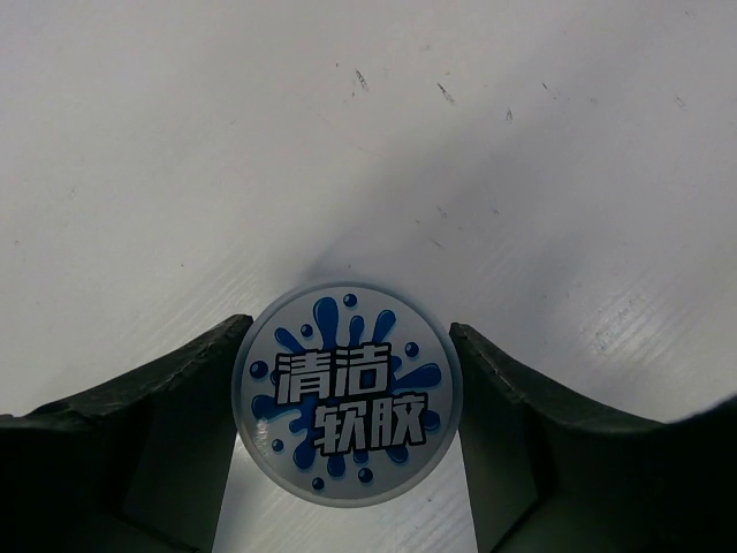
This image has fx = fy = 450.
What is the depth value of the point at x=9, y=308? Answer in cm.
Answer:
19.3 cm
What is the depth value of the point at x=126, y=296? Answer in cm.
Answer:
19.3 cm
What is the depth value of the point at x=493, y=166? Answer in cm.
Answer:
19.2 cm
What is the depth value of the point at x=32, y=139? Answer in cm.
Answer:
19.4 cm
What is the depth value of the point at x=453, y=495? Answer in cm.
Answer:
19.1 cm
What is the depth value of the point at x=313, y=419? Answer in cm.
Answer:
12.1 cm
